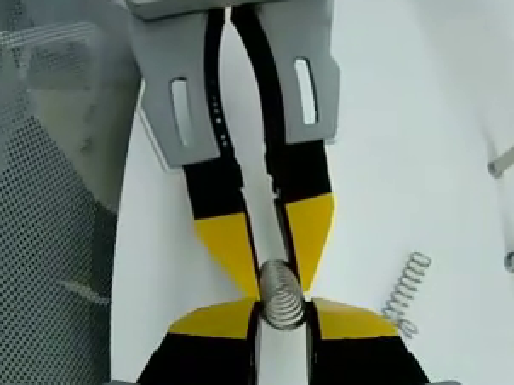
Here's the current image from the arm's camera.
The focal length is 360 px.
The distance between the lens and the spring seen at (x=279, y=283) is 12.8 centimeters.
Side to side, the width of the spring seen at (x=279, y=283) is about 1.5 centimeters.
